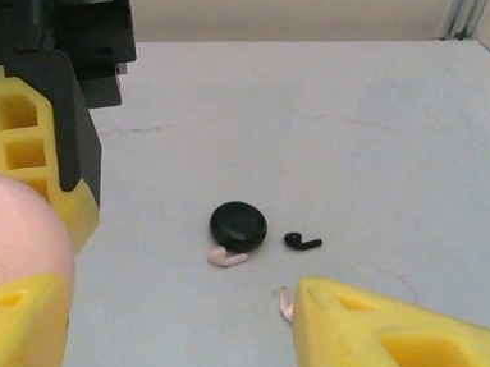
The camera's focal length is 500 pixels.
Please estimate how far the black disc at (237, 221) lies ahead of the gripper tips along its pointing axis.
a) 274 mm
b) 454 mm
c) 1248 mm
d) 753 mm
a
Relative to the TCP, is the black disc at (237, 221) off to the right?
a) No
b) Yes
b
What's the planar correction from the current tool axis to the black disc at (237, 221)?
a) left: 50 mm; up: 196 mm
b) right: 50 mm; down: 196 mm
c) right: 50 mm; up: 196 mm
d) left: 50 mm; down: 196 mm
b
